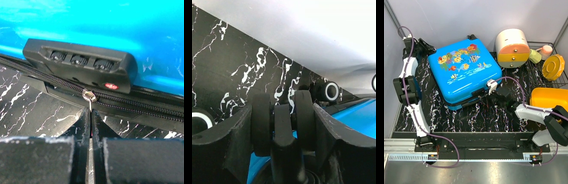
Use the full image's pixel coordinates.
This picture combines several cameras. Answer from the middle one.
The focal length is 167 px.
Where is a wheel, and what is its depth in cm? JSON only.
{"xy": [304, 117], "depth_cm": 12.0}
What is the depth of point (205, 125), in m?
0.24
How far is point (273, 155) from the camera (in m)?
0.11
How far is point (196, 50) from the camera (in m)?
0.28
